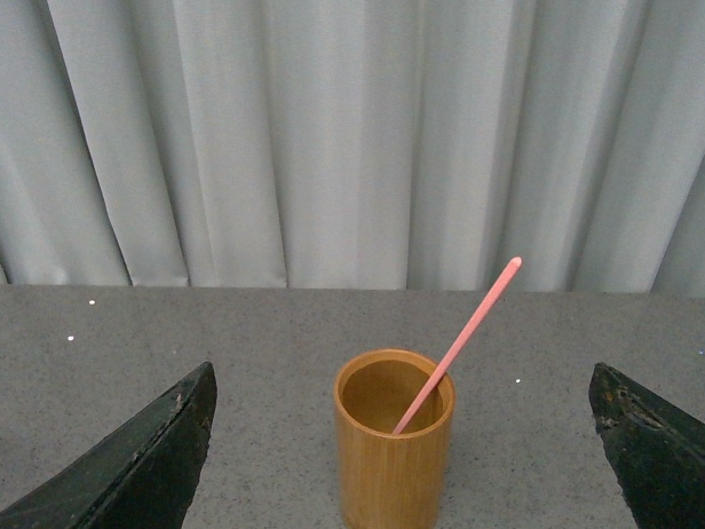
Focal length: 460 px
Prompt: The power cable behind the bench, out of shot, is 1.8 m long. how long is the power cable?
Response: 1.8 m

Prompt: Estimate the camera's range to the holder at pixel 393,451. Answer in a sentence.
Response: The holder at pixel 393,451 lies at roughly 283 millimetres from the camera.

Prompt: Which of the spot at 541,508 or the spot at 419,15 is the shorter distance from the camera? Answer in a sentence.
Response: Comparing the spot at 541,508 with the spot at 419,15, the nearer to the camera is the spot at 541,508.

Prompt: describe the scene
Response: An orange-brown cup stands on a grey surface with a thin pink stick leaning in it. Pale grey curtains hang behind, and two dark gripper fingers come in from the lower left and right.

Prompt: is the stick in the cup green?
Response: No, it's pink.

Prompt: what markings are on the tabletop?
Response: It's speckled, with a few small white dots scattered on it.

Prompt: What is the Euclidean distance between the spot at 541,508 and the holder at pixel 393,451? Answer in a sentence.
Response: The vector from the spot at 541,508 to the holder at pixel 393,451 has a length of 174 millimetres.

